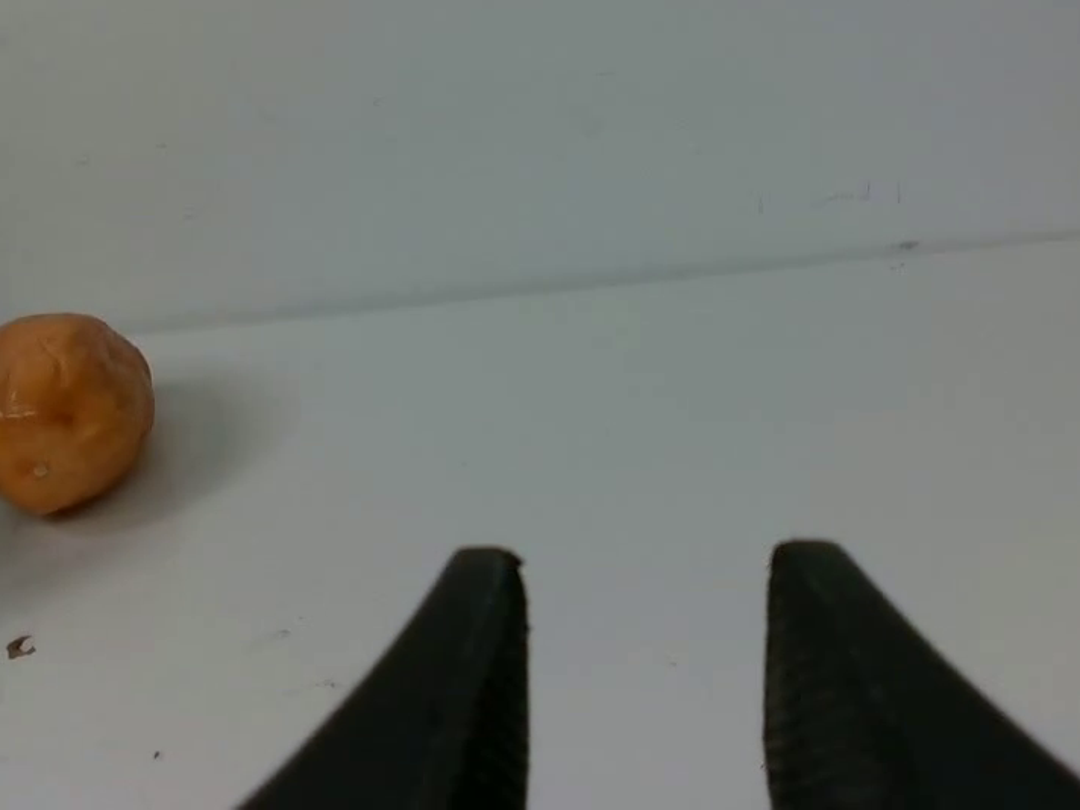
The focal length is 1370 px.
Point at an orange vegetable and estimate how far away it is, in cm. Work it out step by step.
Location: (58, 395)
Edge pixels: (56, 314), (56, 511)
Size in the image = 511 − 314 = 197 px
Real size ≈ 6.6 cm
Depth = focal length × real size / size in the image = 1370 × 6.6 / 197 = 45.9 cm
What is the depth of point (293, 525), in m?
0.458
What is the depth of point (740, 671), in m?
0.383
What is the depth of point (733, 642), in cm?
39.4
